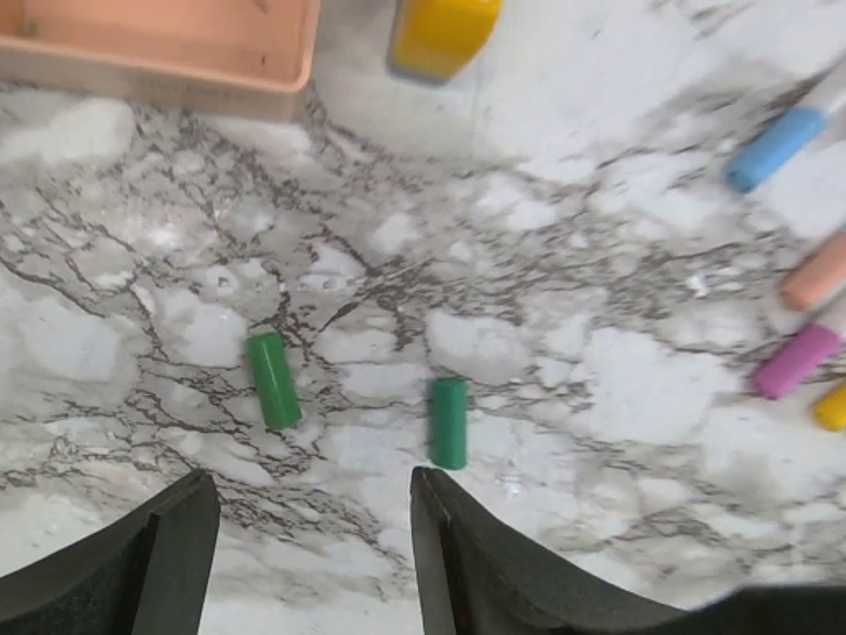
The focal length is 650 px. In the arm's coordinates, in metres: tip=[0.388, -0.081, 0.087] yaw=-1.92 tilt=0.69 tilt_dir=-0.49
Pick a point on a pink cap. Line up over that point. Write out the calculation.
Pink cap: at (817, 343)
Spot straight below the gripper: (296, 421)
Error right in the picture ~ 0.187 m
Error up in the picture ~ 0.023 m
Picture right, in the arm's axes = (cos(yaw), sin(yaw)) = (cos(-1.92), sin(-1.92)) = (-0.342, -0.940)
Picture up, in the arm's axes = (-sin(yaw), cos(yaw)) = (0.940, -0.342)
Move = error right * picture right + error up * picture up = 0.187 * (-0.342, -0.940) + 0.023 * (0.940, -0.342) = (-0.042, -0.184) m
New position = tip + move = (0.388, -0.081) + (-0.042, -0.184) = (0.346, -0.265) m
Distance to move = sqrt((-0.042)**2 + (-0.184)**2) = 0.189 m
Lined up already (within 0.02 m)? 0.189 >= 0.02, so no
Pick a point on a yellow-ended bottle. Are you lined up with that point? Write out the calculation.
Yellow-ended bottle: at (441, 33)
Spot straight below the gripper: (296, 421)
Error right in the picture ~ 0.037 m
Error up in the picture ~ 0.109 m
Picture right, in the arm's axes = (cos(yaw), sin(yaw)) = (cos(-1.92), sin(-1.92)) = (-0.342, -0.940)
Picture up, in the arm's axes = (-sin(yaw), cos(yaw)) = (0.940, -0.342)
Move = error right * picture right + error up * picture up = 0.037 * (-0.342, -0.940) + 0.109 * (0.940, -0.342) = (0.090, -0.072) m
New position = tip + move = (0.388, -0.081) + (0.090, -0.072) = (0.478, -0.153) m
Distance to move = sqrt(0.090**2 + (-0.072)**2) = 0.115 m
Lined up (within 0.02 m)? 0.115 >= 0.02, so no
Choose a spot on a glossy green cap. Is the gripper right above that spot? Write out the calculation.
Glossy green cap: at (266, 351)
Spot straight below the gripper: (296, 421)
Error right in the picture ~ -0.009 m
Error up in the picture ~ 0.023 m
Picture right, in the arm's axes = (cos(yaw), sin(yaw)) = (cos(-1.92), sin(-1.92)) = (-0.342, -0.940)
Picture up, in the arm's axes = (-sin(yaw), cos(yaw)) = (0.940, -0.342)
Move = error right * picture right + error up * picture up = -0.009 * (-0.342, -0.940) + 0.023 * (0.940, -0.342) = (0.025, 0.001) m
New position = tip + move = (0.388, -0.081) + (0.025, 0.001) = (0.413, -0.080) m
Distance to move = sqrt(0.025**2 + 0.001**2) = 0.025 m
Lined up (within 0.02 m)? 0.025 >= 0.02, so no
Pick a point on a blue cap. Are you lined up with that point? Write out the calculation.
Blue cap: at (802, 123)
Spot straight below the gripper: (296, 421)
Error right in the picture ~ 0.167 m
Error up in the picture ~ 0.097 m
Picture right, in the arm's axes = (cos(yaw), sin(yaw)) = (cos(-1.92), sin(-1.92)) = (-0.342, -0.940)
Picture up, in the arm's axes = (-sin(yaw), cos(yaw)) = (0.940, -0.342)
Move = error right * picture right + error up * picture up = 0.167 * (-0.342, -0.940) + 0.097 * (0.940, -0.342) = (0.034, -0.190) m
New position = tip + move = (0.388, -0.081) + (0.034, -0.190) = (0.422, -0.271) m
Distance to move = sqrt(0.034**2 + (-0.190)**2) = 0.193 m
Lined up (within 0.02 m)? 0.193 >= 0.02, so no
